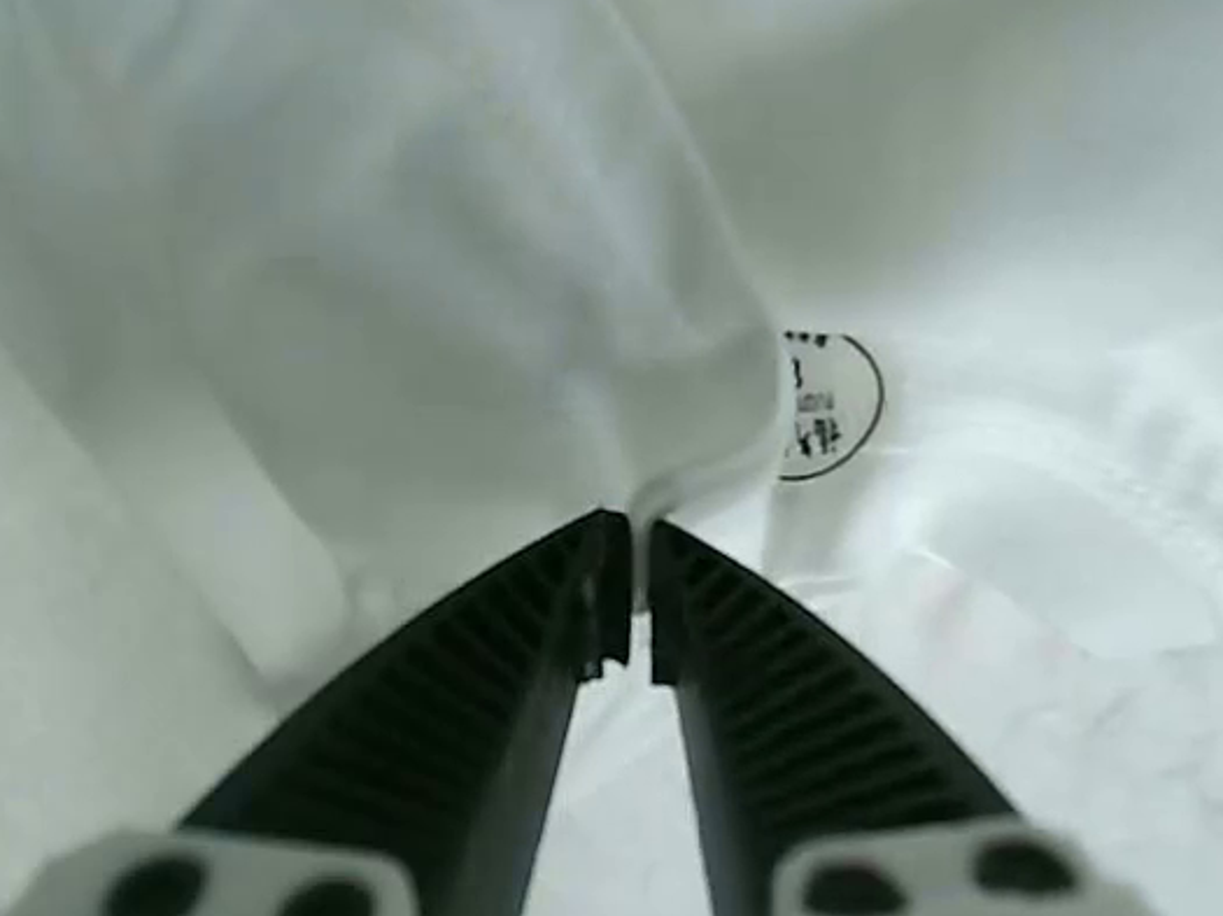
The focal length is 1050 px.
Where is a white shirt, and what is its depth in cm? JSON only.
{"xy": [383, 194], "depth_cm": 13.9}
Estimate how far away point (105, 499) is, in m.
0.17
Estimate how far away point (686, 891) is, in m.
0.21
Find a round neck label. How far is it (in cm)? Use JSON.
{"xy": [830, 406], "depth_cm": 15.2}
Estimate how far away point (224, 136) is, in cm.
13.8
